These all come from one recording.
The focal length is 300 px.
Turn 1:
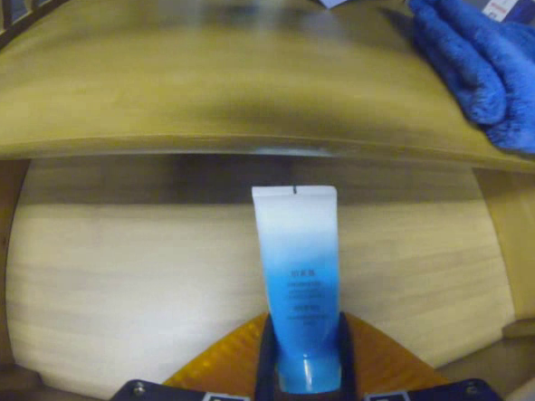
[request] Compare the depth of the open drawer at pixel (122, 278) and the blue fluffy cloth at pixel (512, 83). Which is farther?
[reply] The open drawer
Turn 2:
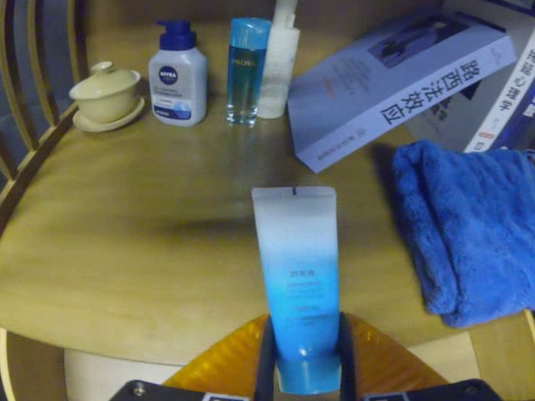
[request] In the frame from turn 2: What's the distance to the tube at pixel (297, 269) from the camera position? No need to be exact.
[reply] 0.12 m
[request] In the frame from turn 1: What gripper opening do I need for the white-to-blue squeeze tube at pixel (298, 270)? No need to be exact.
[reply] 0.03 m
